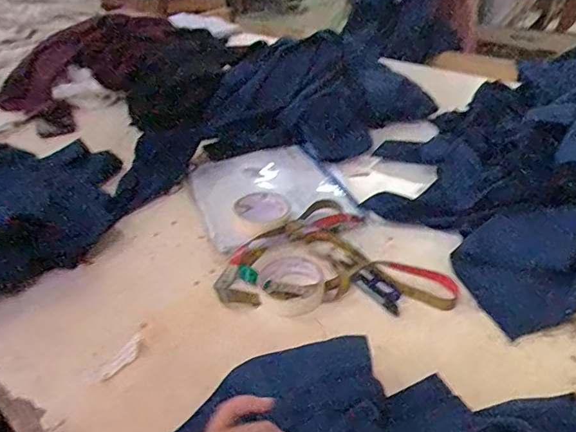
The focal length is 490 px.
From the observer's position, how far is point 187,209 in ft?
2.53

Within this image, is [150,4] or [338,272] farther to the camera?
[150,4]

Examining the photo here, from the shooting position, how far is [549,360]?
50.1 centimetres

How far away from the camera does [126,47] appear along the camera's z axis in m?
1.21

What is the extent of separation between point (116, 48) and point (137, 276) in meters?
0.78

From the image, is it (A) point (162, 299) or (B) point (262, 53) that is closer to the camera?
(A) point (162, 299)

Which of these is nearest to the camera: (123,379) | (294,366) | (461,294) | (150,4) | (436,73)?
(294,366)

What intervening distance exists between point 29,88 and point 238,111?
662 mm

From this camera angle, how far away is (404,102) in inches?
40.18

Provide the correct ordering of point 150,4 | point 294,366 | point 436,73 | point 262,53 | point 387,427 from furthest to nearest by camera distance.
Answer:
point 150,4, point 436,73, point 262,53, point 294,366, point 387,427

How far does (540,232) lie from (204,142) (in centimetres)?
61.5

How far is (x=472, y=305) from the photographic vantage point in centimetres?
57.0

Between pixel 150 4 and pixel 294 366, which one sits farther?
pixel 150 4

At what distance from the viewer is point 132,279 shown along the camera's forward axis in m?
0.67

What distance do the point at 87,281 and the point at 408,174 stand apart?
533 millimetres

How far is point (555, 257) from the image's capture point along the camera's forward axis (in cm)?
55.9

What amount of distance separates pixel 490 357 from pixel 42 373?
1.595 ft

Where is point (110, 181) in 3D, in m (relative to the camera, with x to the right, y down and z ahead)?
(-0.316, -0.062, 0.868)

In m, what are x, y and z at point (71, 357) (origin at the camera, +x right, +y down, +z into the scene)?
(-0.248, 0.162, 0.560)

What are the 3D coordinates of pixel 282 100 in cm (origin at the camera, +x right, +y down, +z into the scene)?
(-1.2, -24.1, 101.3)

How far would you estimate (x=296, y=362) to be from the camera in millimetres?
458

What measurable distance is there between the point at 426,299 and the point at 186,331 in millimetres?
287

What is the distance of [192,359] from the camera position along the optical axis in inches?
21.22
